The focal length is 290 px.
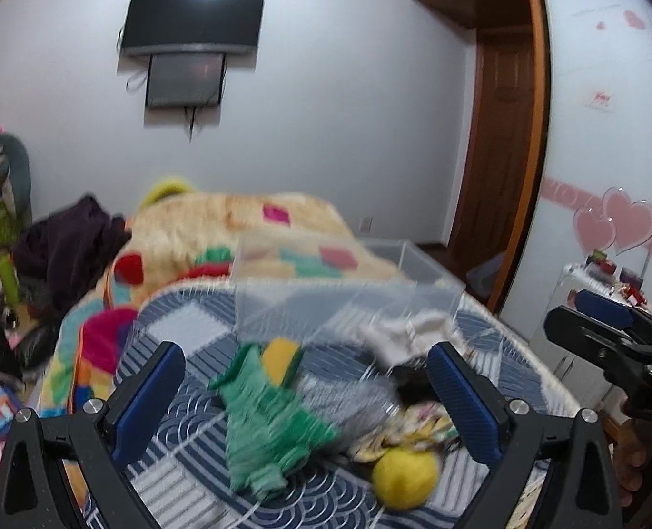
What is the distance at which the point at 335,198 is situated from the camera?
1856 mm

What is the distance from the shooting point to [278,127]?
4.909 ft

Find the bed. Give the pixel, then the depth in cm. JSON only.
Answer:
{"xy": [173, 435], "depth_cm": 17.6}

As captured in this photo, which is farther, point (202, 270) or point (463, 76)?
point (463, 76)

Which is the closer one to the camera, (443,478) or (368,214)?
(443,478)

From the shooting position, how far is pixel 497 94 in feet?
5.450

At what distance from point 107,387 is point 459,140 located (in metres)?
2.602

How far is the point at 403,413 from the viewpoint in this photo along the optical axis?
0.677 ft

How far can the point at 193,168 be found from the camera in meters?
1.394

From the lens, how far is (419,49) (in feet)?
5.256

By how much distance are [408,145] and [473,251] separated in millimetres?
977

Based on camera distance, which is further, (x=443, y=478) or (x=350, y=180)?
(x=350, y=180)

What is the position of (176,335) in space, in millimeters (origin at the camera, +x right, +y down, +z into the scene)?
(-159, 77, 278)

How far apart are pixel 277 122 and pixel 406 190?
1.078m

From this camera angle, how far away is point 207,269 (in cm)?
55.0

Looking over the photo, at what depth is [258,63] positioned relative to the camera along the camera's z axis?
128.0cm

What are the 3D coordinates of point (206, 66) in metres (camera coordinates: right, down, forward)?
(-0.576, -0.986, 1.117)

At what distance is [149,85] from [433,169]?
6.587ft
